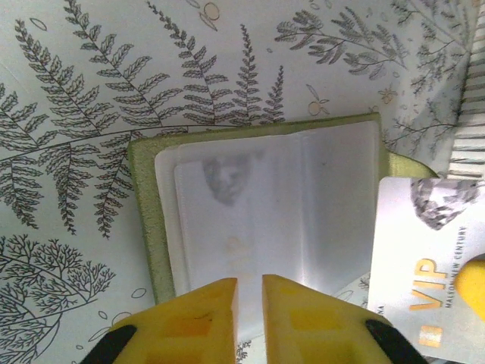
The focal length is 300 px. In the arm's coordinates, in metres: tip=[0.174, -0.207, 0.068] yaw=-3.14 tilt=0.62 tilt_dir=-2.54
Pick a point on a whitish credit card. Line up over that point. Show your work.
Whitish credit card: pixel (421, 258)
Spot straight below the gripper: (196, 248)
Gap right in the image ~ 0.077 m
Gap up in the image ~ -0.003 m
Image right, in the arm's axes = (cos(yaw), sin(yaw)) = (cos(-3.14), sin(-3.14)) = (-1.000, -0.002)
Image up, in the arm's axes = (-sin(yaw), cos(yaw)) = (0.002, -1.000)
Move = gap right * image right + gap up * image up = 0.077 * (-1.000, -0.002) + (-0.003) * (0.002, -1.000) = (-0.077, 0.003) m
Goal = tip + move = (0.174, -0.207) + (-0.077, 0.003) = (0.097, -0.204) m
Distance to move = sqrt((-0.077)**2 + 0.003**2) = 0.077 m
Lined up to begin with (within 0.02 m)? 0.077 >= 0.02, so no
